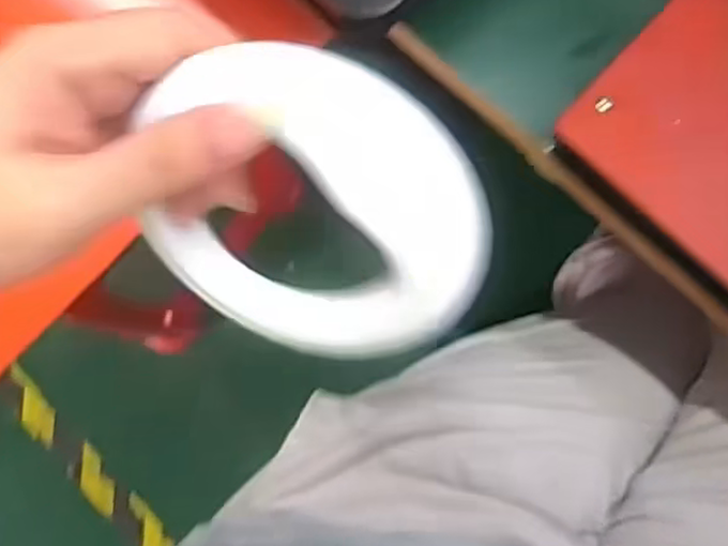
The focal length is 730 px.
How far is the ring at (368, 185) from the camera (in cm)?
26.2
